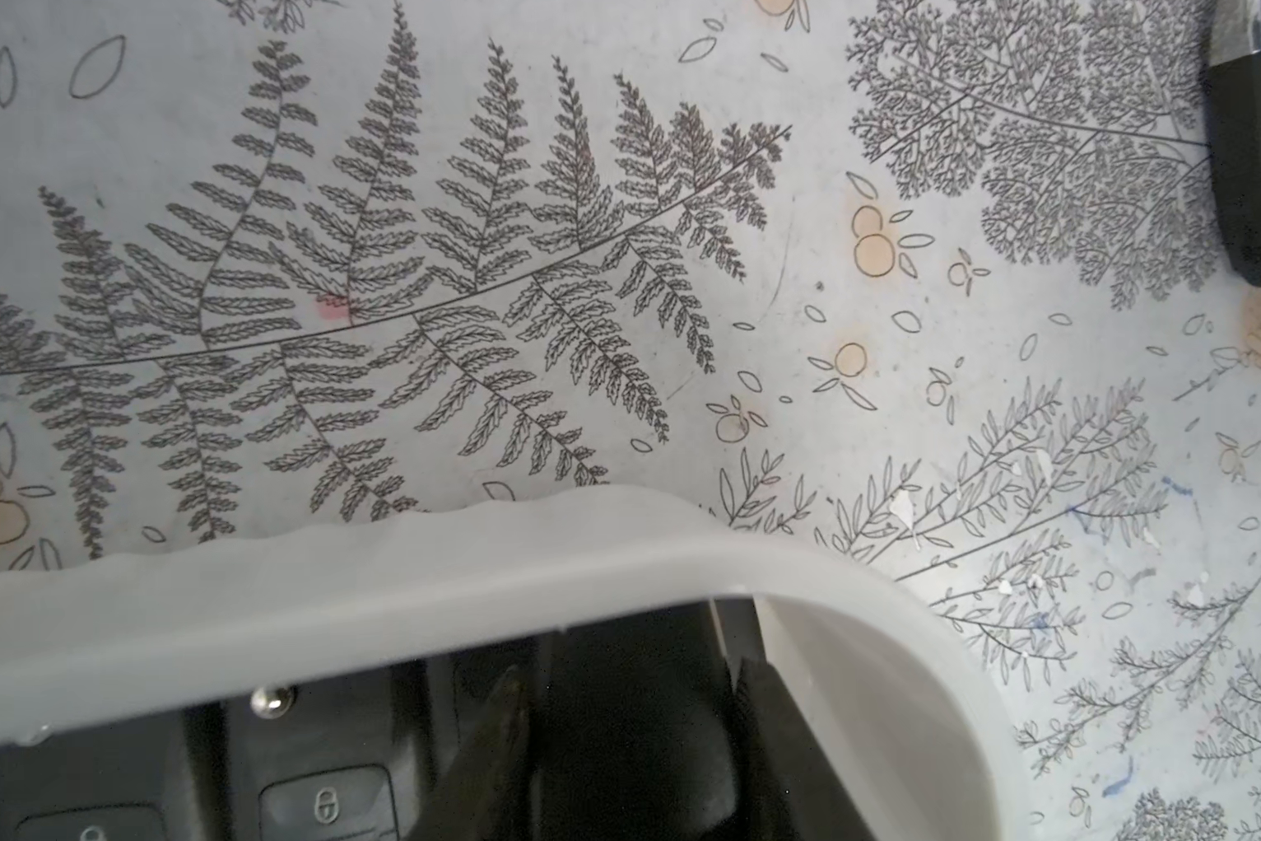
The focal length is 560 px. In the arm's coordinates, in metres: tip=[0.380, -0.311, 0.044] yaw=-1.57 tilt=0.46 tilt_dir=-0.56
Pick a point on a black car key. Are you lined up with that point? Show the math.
Black car key: at (633, 751)
Where the gripper would land: (629, 689)
Offset right in the picture ~ -0.005 m
Offset up in the picture ~ 0.007 m (measured parallel to the ground, though from here the point appears below the landing spot)
Picture right, in the arm's axes = (cos(yaw), sin(yaw)) = (cos(-1.57), sin(-1.57)) = (0.001, -1.000)
Picture up, in the arm's axes = (-sin(yaw), cos(yaw)) = (1.000, 0.001)
Move = offset right * picture right + offset up * picture up = -0.005 * (0.001, -1.000) + 0.007 * (1.000, 0.001) = (0.007, 0.005) m
Goal = tip + move = (0.380, -0.311) + (0.007, 0.005) = (0.387, -0.306) m
Length of the move = sqrt(0.007**2 + 0.005**2) = 0.009 m
Lined up (within 0.02 m)? 0.009 < 0.02, so yes
